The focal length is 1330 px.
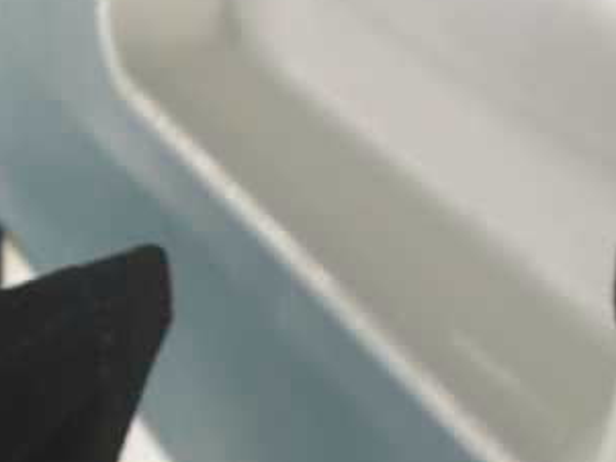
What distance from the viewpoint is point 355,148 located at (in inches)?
16.17

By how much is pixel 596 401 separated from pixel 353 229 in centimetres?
9.7

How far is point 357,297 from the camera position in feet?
1.171

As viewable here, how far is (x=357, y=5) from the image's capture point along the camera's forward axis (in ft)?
1.309

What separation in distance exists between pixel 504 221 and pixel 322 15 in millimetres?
103

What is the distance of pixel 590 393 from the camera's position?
0.315 metres

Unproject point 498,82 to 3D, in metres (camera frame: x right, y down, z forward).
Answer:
(0.049, -0.039, 0.345)

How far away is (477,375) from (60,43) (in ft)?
1.203

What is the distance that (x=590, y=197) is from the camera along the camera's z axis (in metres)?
0.321

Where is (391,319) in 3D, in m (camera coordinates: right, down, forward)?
(0.022, 0.023, 0.347)

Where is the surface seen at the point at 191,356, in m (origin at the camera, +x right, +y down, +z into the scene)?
(-0.049, 0.053, 0.565)

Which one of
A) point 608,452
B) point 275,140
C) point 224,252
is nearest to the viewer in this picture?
point 608,452

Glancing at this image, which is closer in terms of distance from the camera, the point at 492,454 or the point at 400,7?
the point at 492,454

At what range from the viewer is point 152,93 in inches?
18.00

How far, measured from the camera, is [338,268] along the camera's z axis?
0.368m

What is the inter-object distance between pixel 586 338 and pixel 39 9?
0.398 meters

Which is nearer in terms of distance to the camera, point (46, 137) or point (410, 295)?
point (410, 295)

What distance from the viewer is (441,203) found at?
37.6 centimetres

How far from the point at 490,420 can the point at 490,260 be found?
58mm

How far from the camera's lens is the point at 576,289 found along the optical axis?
0.332 metres

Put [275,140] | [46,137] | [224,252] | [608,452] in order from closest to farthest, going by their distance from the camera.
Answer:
[608,452] < [275,140] < [224,252] < [46,137]

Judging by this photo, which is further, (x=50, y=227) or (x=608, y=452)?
(x=50, y=227)

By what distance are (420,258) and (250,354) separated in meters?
0.160
